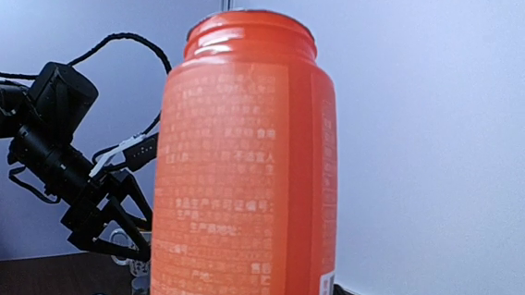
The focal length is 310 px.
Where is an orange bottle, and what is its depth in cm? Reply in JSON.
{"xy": [244, 239], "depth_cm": 6.4}
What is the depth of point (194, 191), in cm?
6.9
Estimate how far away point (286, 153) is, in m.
0.070
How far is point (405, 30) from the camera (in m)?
0.542
